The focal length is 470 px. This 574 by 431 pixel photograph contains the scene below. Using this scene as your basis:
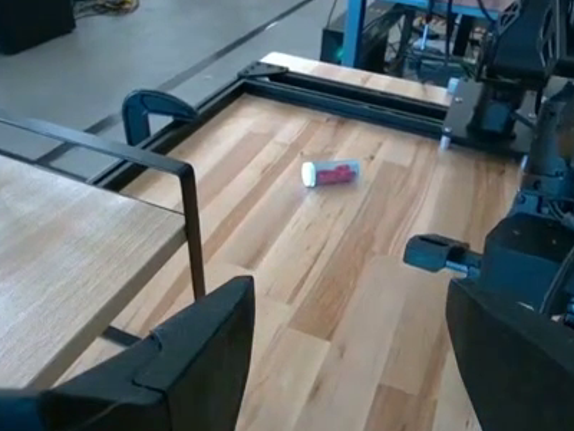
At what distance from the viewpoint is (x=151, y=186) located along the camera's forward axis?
52.1 centimetres

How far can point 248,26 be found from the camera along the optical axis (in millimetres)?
3427

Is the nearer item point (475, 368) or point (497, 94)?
point (475, 368)

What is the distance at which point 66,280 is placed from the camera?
218 millimetres

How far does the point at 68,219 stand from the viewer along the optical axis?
252mm

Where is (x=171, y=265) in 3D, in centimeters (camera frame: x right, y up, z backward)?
(-10.4, -4.5, -42.9)

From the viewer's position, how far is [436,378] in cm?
34.3

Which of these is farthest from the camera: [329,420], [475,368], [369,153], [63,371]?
[369,153]

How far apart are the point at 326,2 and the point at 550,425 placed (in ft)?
14.30

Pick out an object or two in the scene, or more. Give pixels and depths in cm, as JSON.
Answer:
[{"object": "pink bottle", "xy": [329, 173], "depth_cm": 52.8}]

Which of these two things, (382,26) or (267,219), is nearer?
(267,219)

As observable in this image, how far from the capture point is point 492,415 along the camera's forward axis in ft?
0.27

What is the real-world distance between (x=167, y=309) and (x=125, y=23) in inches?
137.35

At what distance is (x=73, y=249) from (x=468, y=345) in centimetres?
20.1

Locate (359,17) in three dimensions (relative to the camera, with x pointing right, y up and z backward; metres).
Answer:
(0.249, 0.674, -1.576)

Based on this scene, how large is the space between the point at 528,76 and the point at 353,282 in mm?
345

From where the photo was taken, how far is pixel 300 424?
31.6 centimetres

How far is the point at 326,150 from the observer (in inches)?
23.45
